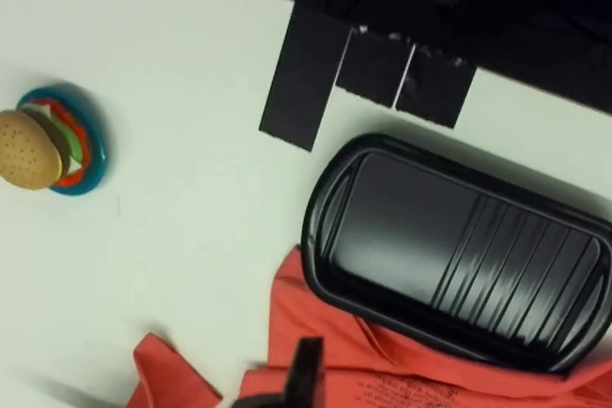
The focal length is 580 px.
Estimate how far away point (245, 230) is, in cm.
53.2
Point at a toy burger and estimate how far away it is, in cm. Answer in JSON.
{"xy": [43, 148], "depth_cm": 49.4}
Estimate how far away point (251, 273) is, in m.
0.547
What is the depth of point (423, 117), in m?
0.473
